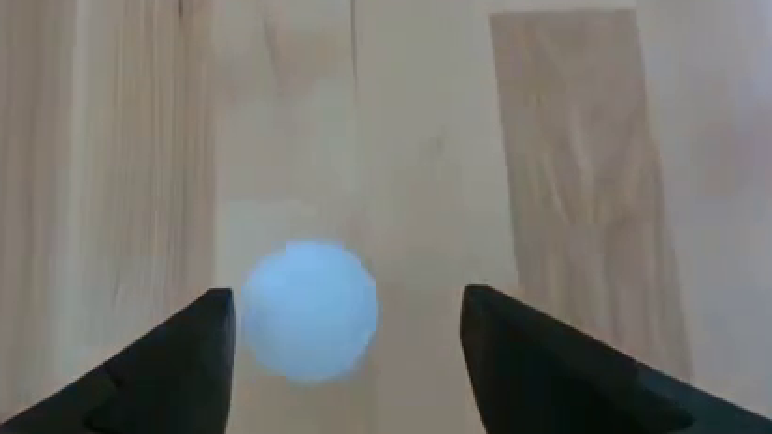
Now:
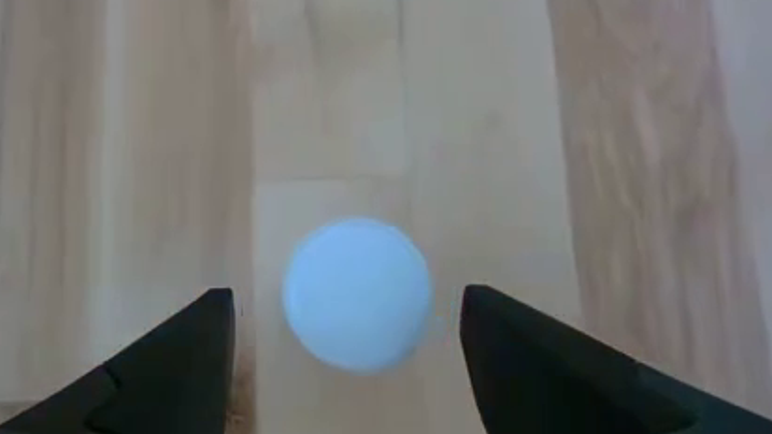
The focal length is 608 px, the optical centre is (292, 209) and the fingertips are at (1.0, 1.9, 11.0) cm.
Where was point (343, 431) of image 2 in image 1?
out of view
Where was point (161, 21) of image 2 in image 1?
[127, 43]
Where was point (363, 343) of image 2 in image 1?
[318, 357]
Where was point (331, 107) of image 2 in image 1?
[289, 129]
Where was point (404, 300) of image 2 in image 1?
[356, 316]
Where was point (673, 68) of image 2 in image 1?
[605, 93]
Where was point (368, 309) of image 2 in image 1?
[320, 324]
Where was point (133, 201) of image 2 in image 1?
[99, 220]
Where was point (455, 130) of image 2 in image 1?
[403, 152]
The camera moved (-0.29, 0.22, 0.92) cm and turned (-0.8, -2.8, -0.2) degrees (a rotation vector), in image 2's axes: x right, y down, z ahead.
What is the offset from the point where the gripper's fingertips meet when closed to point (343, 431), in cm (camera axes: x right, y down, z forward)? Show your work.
In image 1: out of view, so can't triangulate
Estimated depth ≈ 15.9 cm
Right of the camera = (x − centre x) × depth ÷ focal length = (343 − 292) × 15.9 ÷ 608 = 1.3 cm
Down from the camera = (y − centre y) × depth ÷ focal length = (431 − 209) × 15.9 ÷ 608 = 5.8 cm
From the fingertips = (right, down, depth) − fingertips = (1.3, 5.8, 15.9) − (1.0, 1.9, 11.0) = (0.3, 3.9, 4.9) cm
Is that point where the fingertips would close? no
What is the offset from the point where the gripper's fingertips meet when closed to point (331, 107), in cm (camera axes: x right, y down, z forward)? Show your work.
In image 1: (289, 129)
Lens distortion: small
With the camera's turn undone = (289, 129) rotated by (0.8, 2.8, 0.2) degrees = (319, 120)
Shift in y = 120 − 107 = 13 px
Pixels from centre = 120 − 209 = -89 px
Depth = (focal length × move down − pixels from centre × move ahead) ÷ shift = (608 × 0.22 − (-89) × 0.92) ÷ 13 = (133.76 − (-81.88)) ÷ 13 = 215.64 ÷ 13 = 16.6 cm
Right of the camera = (x − centre x) × depth ÷ focal length = (331 − 292) × 16.6 ÷ 608 = 1.1 cm
Down from the camera = (y − centre y) × depth ÷ focal length = (107 − 209) × 16.6 ÷ 608 = -2.8 cm
From the fingertips = (right, down, depth) − fingertips = (1.1, -2.8, 16.6) − (1.0, 1.9, 11.0) = (0.1, -4.7, 5.6) cm
Is that point where the fingertips would close? no
